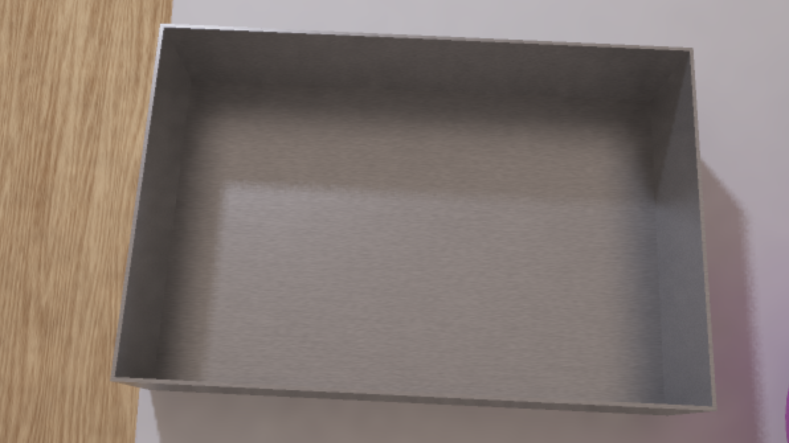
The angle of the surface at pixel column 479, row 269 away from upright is 90 degrees.
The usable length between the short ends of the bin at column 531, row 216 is 32.7 cm.
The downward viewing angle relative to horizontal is 74 degrees.
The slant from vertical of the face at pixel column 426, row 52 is 0 degrees.
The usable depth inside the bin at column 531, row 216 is 7.3 cm.
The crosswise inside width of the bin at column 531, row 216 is 21.5 cm.
